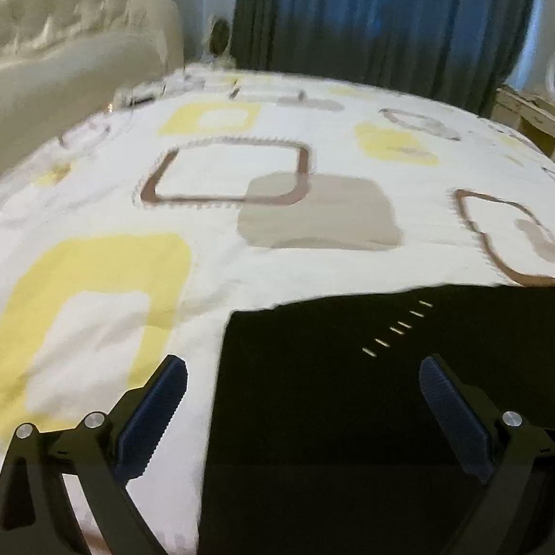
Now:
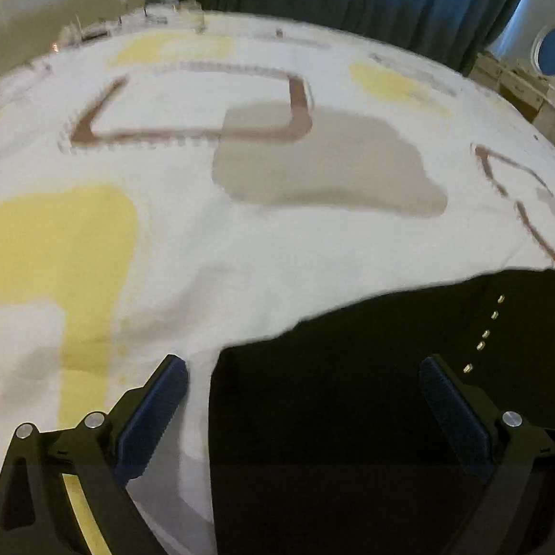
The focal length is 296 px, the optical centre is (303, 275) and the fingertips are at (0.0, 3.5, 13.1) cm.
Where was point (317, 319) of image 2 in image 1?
[286, 305]
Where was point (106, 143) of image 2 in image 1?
[167, 203]
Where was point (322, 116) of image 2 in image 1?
[319, 181]
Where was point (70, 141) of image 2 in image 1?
[141, 199]
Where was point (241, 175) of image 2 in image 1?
[256, 228]
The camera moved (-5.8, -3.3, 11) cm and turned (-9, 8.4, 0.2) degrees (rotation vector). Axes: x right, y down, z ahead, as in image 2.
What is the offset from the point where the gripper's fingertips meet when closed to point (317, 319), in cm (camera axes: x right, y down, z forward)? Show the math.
In image 1: (286, 305)
Lens distortion: small
Without the rotation = (286, 305) rotated by (9, -8.4, -0.2) degrees = (242, 259)
Parallax in x = 242 − 317 = -75 px
Pixels from centre = 242 − 303 = -61 px
Depth = (focal length × move right − pixels from centre × move ahead) / parallax = (296 × (-5.8) − (-61) × 11) / (-75) = (-1716.8 − (-671)) / (-75) = -1045.8 / (-75) = 13.9 cm
Right of the camera = (x − centre x) × depth / focal length = (317 − 303) × 13.9 / 296 = 0.7 cm
Down from the camera = (y − centre y) × depth / focal length = (319 − 275) × 13.9 / 296 = 2.1 cm
Offset = (right, down, depth) − fingertips = (0.7, 2.1, 13.9) − (0.0, 3.5, 13.1) = (0.7, -1.4, 0.8) cm
Between the fingers? maybe
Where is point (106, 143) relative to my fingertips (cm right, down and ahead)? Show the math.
In image 1: (167, 203)
Lens distortion: too large to triangulate
Estimated depth ≈ 18.5 cm
Right of the camera ≈ -16.3 cm
Down from the camera ≈ -10.9 cm
Offset = (right, down, depth) − fingertips = (-16.3, -10.9, 18.5) − (0.0, 3.5, 13.1) = (-16.3, -14.4, 5.4) cm
Between the fingers? no
